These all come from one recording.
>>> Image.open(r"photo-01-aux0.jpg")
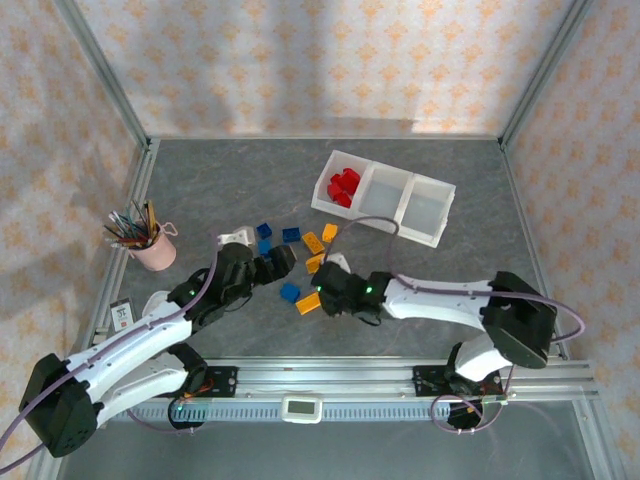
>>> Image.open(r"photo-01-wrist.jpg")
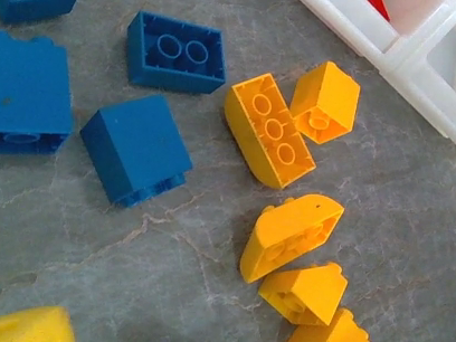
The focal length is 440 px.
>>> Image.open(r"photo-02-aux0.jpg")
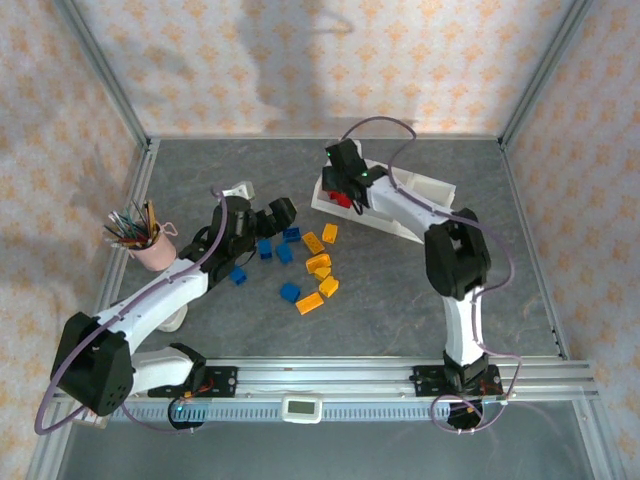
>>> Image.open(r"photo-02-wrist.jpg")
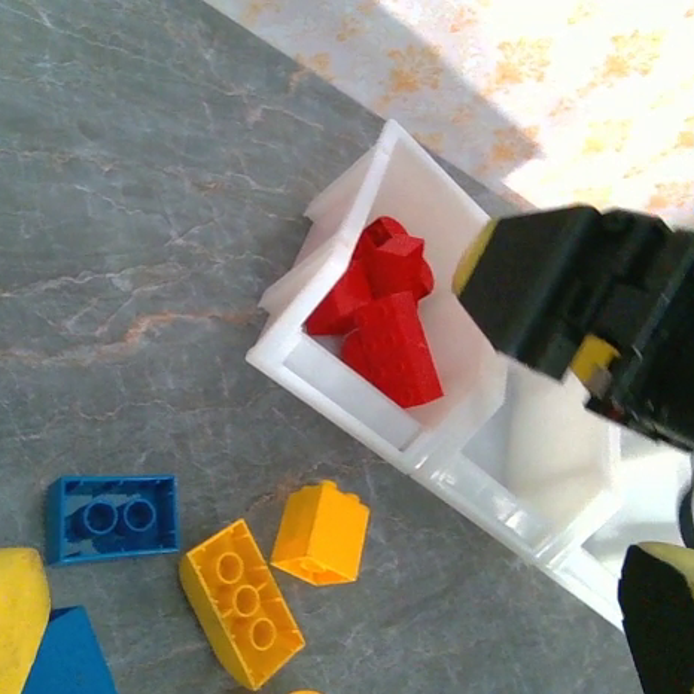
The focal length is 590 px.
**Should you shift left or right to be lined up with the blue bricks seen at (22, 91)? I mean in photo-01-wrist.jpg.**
Left

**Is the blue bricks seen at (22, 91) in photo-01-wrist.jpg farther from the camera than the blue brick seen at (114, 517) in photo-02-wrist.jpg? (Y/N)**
N

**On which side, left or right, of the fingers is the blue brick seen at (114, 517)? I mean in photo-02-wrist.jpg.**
Left

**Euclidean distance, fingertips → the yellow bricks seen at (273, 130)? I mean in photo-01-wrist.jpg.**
About 178 millimeters

